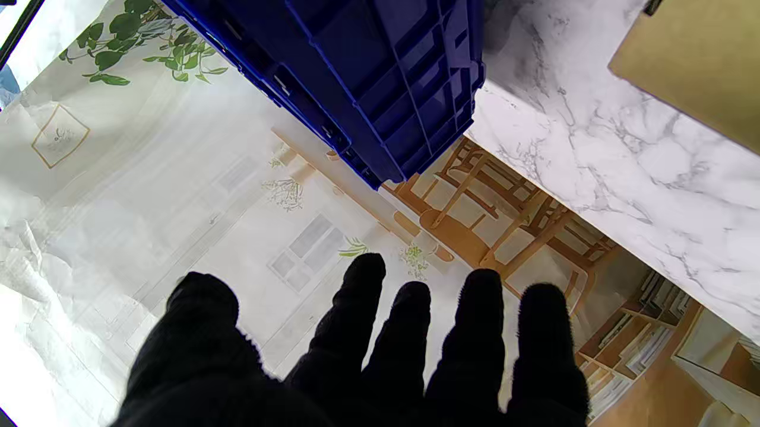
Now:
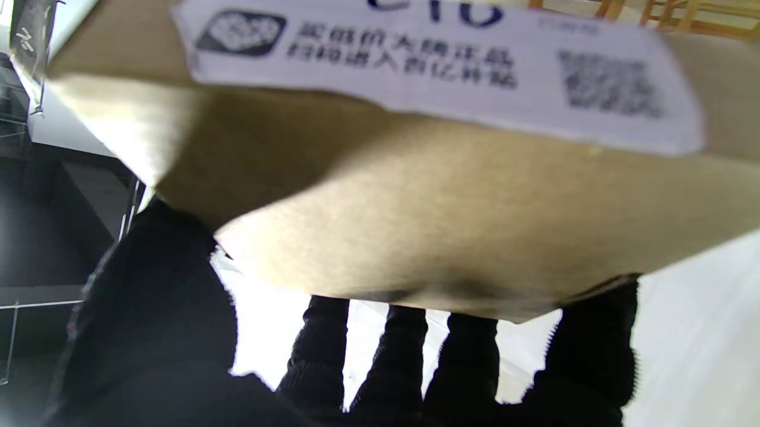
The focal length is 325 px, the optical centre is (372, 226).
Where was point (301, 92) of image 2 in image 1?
out of view
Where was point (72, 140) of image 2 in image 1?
out of view
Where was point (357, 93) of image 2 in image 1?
out of view
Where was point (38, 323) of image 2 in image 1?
out of view
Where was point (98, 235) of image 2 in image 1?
out of view
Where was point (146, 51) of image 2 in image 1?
out of view
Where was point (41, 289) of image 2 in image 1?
out of view
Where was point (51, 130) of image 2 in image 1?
out of view
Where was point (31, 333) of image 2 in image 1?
out of view
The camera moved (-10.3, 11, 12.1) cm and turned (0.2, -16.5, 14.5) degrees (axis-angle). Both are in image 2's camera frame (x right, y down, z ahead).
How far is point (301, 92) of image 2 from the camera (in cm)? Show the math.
In image 1: out of view, so can't triangulate
Depth: about 4.2 cm
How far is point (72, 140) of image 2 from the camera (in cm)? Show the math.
In image 1: out of view, so can't triangulate
Depth: about 345.9 cm
